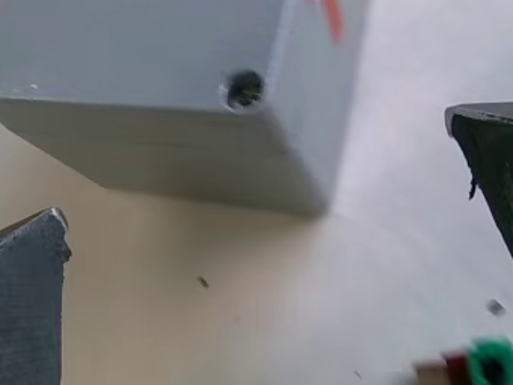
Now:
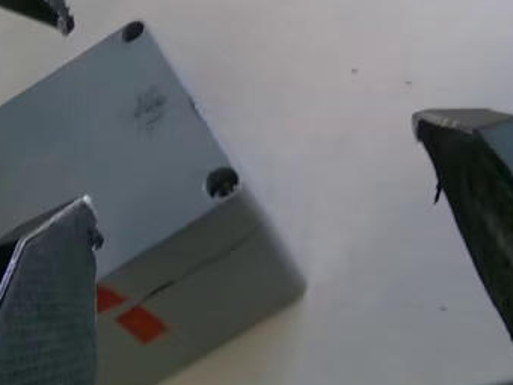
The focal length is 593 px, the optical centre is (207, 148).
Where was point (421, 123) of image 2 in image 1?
on the gripper
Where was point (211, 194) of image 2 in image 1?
moved
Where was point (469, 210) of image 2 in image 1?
on the gripper
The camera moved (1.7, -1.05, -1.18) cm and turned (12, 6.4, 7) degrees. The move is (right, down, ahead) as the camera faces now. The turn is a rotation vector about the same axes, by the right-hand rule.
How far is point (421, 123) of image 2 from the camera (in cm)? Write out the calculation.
In image 1: it moves with the camera, so can't triangulate
Depth ≈ 10.1 cm
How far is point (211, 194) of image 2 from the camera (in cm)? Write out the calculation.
In image 1: it moved, so can't triangulate
Depth ≈ 12.7 cm
